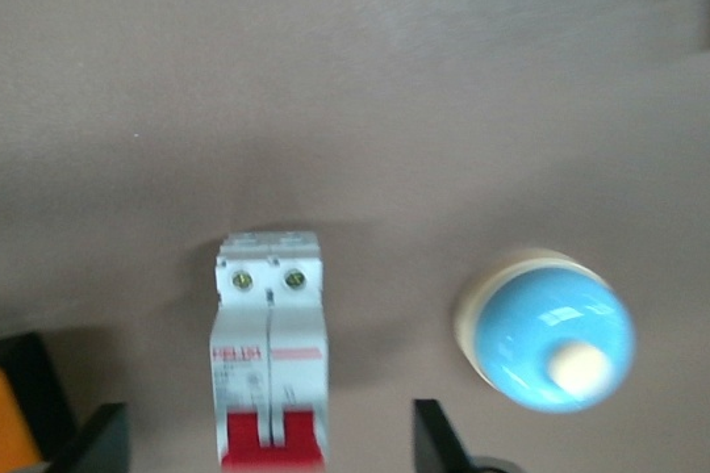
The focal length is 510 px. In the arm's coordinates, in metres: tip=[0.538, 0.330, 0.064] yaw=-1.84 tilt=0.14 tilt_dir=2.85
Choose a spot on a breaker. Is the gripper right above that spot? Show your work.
Breaker: at (268, 359)
Going straight down, the gripper lands at: (270, 413)
Error right in the image ~ 0.001 m
Error up in the image ~ 0.023 m
Image right, in the arm's axes = (cos(yaw), sin(yaw)) = (cos(-1.84), sin(-1.84)) = (-0.266, -0.964)
Image up, in the arm's axes = (-sin(yaw), cos(yaw)) = (0.964, -0.266)
Move = error right * image right + error up * image up = 0.001 * (-0.266, -0.964) + 0.023 * (0.964, -0.266) = (0.022, -0.007) m
Goal = tip + move = (0.538, 0.330) + (0.022, -0.007) = (0.560, 0.323) m
Distance to move = sqrt(0.022**2 + (-0.007)**2) = 0.023 m
Lined up (within 0.02 m)? 0.023 >= 0.02, so no
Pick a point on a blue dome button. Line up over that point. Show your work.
Blue dome button: at (544, 346)
Going straight down, the gripper lands at: (270, 413)
Error right in the image ~ 0.099 m
Error up in the image ~ 0.010 m
Image right, in the arm's axes = (cos(yaw), sin(yaw)) = (cos(-1.84), sin(-1.84)) = (-0.266, -0.964)
Image up, in the arm's axes = (-sin(yaw), cos(yaw)) = (0.964, -0.266)
Move = error right * image right + error up * image up = 0.099 * (-0.266, -0.964) + 0.010 * (0.964, -0.266) = (-0.017, -0.098) m
Goal = tip + move = (0.538, 0.330) + (-0.017, -0.098) = (0.521, 0.232) m
Distance to move = sqrt((-0.017)**2 + (-0.098)**2) = 0.099 m
Lined up to begin with (within 0.02 m)? 0.099 >= 0.02, so no
